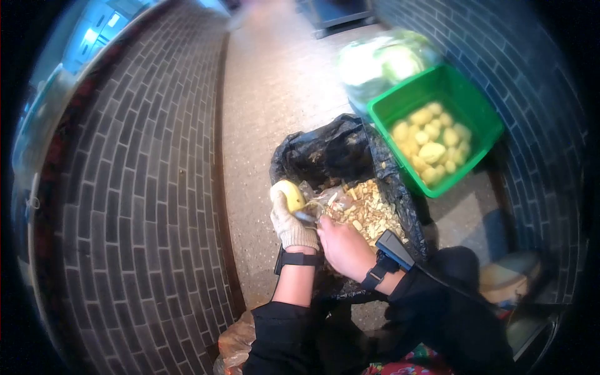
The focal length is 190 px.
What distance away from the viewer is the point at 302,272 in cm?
32.2

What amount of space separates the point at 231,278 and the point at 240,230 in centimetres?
26.6

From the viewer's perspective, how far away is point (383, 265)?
9.82 inches

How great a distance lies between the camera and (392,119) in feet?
2.368

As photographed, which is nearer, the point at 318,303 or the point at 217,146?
the point at 318,303

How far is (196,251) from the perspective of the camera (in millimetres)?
732

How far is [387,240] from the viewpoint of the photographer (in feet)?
0.822

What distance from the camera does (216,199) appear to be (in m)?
0.959

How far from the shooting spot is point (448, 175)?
1.982 ft

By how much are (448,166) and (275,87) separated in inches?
43.92

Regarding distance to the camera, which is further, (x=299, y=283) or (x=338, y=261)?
(x=299, y=283)

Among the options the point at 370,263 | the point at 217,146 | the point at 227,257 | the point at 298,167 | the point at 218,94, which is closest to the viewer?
the point at 370,263

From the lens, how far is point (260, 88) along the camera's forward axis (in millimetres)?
1205

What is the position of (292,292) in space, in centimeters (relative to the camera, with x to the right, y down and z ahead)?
(-1.8, 18.4, 31.0)

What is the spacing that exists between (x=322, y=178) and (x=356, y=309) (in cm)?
62.2

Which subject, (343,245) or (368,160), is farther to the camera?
(368,160)

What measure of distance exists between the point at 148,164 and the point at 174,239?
327 millimetres

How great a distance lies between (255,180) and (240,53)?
140.2cm

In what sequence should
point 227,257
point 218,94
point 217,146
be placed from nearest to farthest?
point 227,257 < point 217,146 < point 218,94

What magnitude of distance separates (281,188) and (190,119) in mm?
924

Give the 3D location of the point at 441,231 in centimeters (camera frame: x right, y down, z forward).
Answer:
(62.1, 18.3, 67.6)

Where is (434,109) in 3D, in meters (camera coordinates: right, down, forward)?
(0.594, -0.363, 0.655)

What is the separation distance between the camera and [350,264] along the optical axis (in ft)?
0.910
